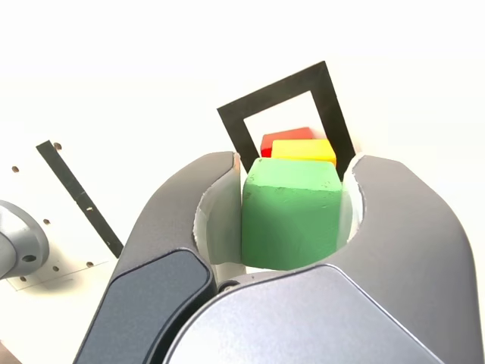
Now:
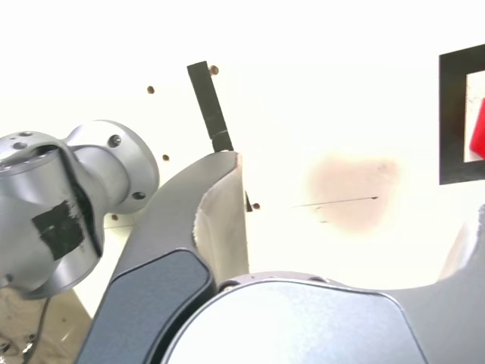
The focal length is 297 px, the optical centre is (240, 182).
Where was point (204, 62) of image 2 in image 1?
[48, 141]
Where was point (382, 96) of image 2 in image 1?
[189, 145]
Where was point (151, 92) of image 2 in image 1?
[16, 171]
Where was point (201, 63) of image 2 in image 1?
[46, 142]
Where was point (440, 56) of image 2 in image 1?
[217, 109]
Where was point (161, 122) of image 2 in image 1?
[32, 193]
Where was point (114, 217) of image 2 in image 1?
[22, 278]
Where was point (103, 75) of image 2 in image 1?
out of view
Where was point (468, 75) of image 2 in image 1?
[244, 119]
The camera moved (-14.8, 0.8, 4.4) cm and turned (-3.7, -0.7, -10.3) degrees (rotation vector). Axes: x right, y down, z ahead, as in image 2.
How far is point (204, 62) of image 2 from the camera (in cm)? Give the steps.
Same point in image 1: (48, 141)
Lens distortion: small
Without the rotation = (48, 141) rotated by (3.7, 0.7, 10.3) degrees = (62, 88)
Disparity in x = 62 - 204 = -142 px
Pixels from centre = 62 - 240 = -178 px
Depth = (focal length * move right - pixels from centre * move ahead) / disparity = (297 * (-14.8) - (-178) * 4.4) / (-142) = (-4395.6 - (-783.2)) / (-142) = -3612.4 / (-142) = 25.4 cm
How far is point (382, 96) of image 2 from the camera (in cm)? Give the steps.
Same point in image 1: (189, 145)
Lens distortion: small
Without the rotation = (189, 145) rotated by (3.7, 0.7, 10.3) degrees = (201, 117)
Disparity in x = 201 - 382 = -181 px
Pixels from centre = 201 - 240 = -39 px
Depth = (focal length * move right - pixels from centre * move ahead) / disparity = (297 * (-14.8) - (-39) * 4.4) / (-181) = (-4395.6 - (-171.6)) / (-181) = -4224 / (-181) = 23.3 cm
